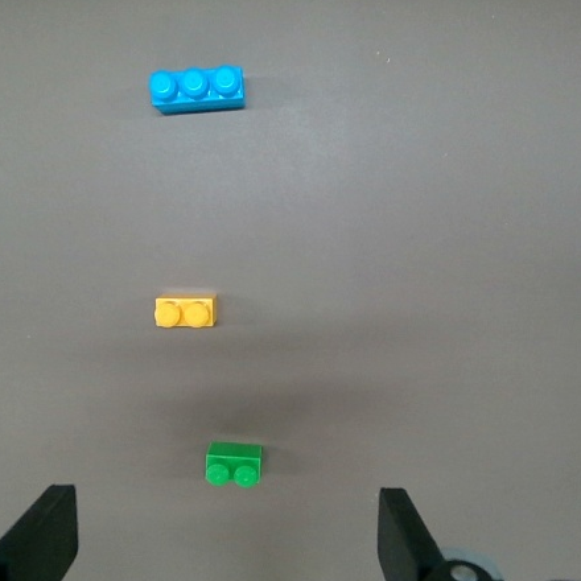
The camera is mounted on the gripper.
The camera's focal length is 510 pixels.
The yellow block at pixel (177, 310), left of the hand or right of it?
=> Left.
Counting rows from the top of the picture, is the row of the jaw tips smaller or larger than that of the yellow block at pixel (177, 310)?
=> Larger.
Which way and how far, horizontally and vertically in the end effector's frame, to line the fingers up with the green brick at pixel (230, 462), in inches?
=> 1.1 inches left and 6.1 inches down.
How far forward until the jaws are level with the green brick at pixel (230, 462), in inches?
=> About 16.0 inches.
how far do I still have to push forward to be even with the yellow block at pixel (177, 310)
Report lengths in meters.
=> About 0.390 meters.
